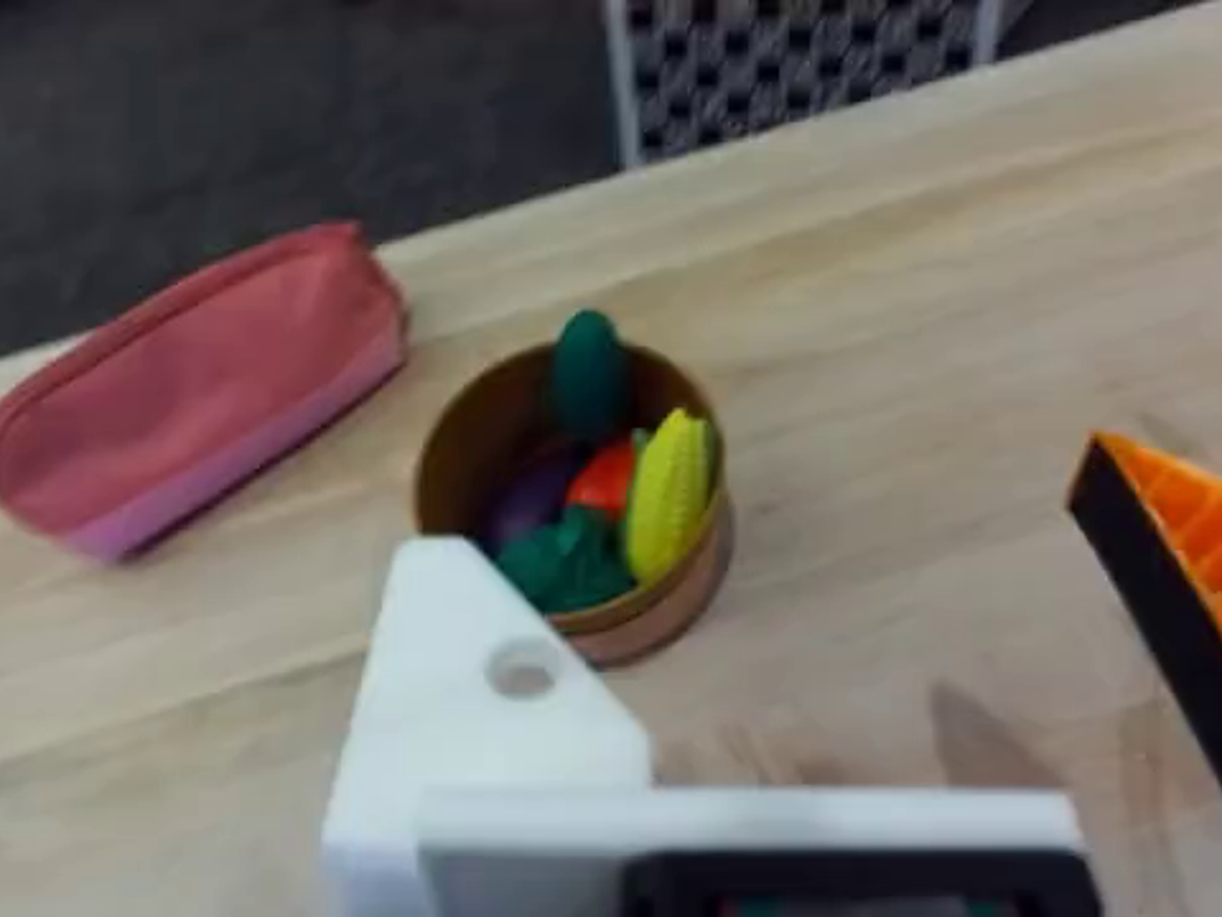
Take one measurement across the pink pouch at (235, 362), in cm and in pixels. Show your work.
Actual size ≈ 24.8 cm
Endpoints: (8, 514), (381, 266)
Size in pixels = √((381 - 8)² + (514 - 266)²) = 448 px
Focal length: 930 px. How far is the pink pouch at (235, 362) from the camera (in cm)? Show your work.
Depth = focal length · actual size / size in pixels = 930 · 24.8 / 448 = 51.5 cm
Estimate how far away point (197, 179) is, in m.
2.209
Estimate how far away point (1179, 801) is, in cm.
40.7
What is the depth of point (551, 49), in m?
2.323
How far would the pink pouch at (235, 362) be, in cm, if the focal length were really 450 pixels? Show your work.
Depth = focal length · actual size / size in pixels = 450 · 24.8 / 448 = 24.9 cm
